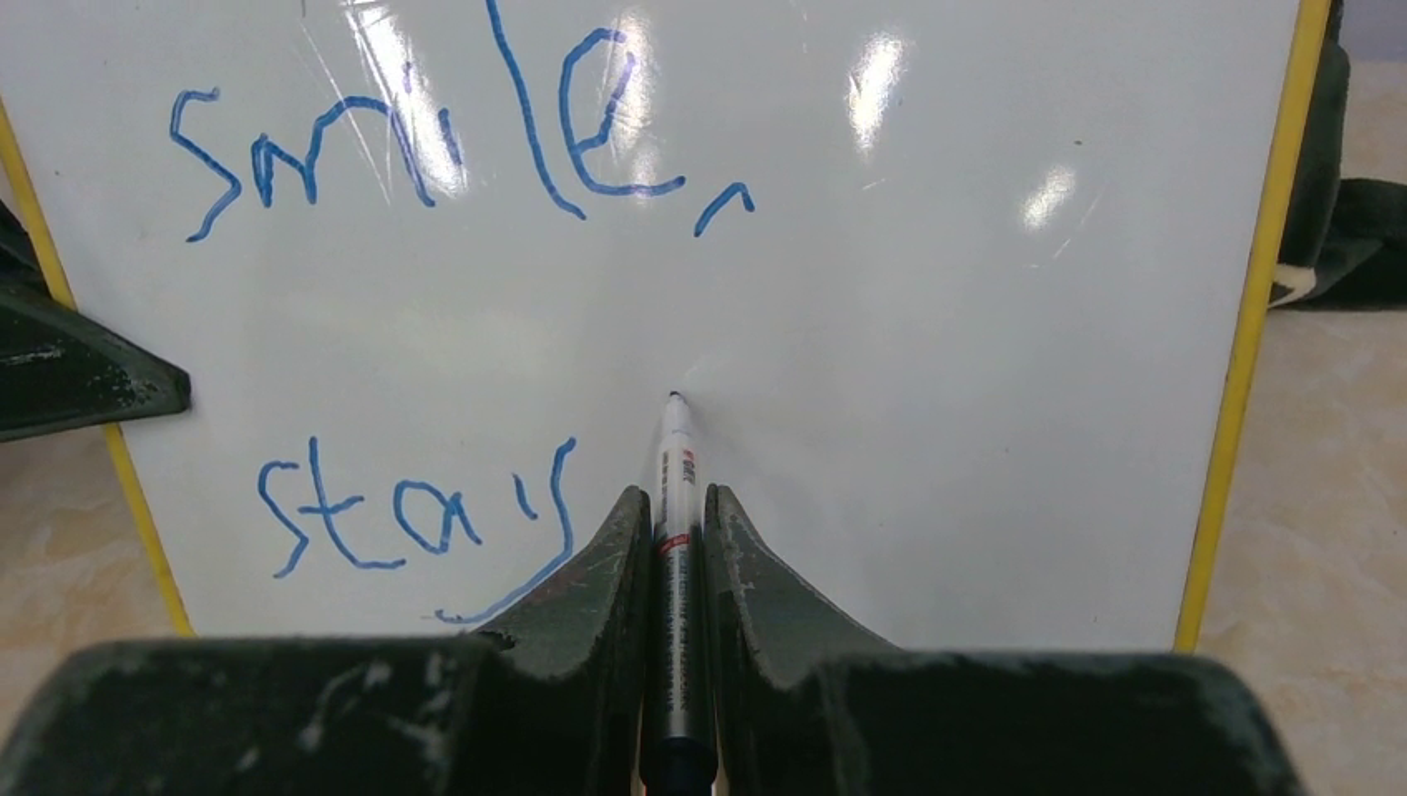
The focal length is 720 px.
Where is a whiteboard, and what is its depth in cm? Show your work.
Pixel: (462, 223)
Edges: (107, 324), (1235, 324)
Span in pixels = 1235 - 107 = 1128 px
True span ~ 33.5 cm
Depth = focal length * true span / span in pixels = 720 * 33.5 / 1128 = 21.4 cm
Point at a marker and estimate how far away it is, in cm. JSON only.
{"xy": [676, 737], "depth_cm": 8.5}
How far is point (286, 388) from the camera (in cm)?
22.9
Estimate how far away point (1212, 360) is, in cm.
19.5
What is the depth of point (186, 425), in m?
0.237
